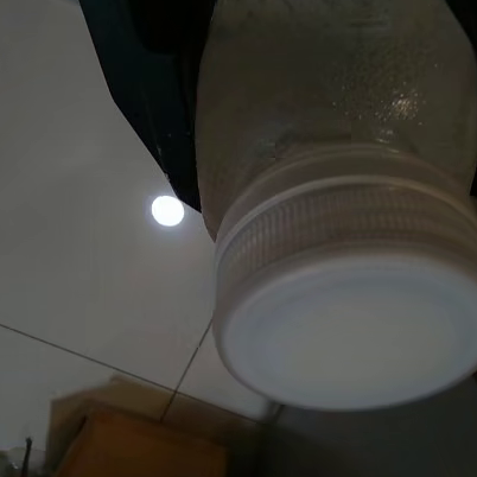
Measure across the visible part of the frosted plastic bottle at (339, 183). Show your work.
Actual span ≈ 4.1 cm
Edge pixels: (201, 197), (474, 170)
Apparent span = √((474 − 201)² + (197 − 170)²) = 274 px
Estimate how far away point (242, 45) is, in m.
0.067
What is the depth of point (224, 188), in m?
0.069
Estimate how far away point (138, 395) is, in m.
0.921
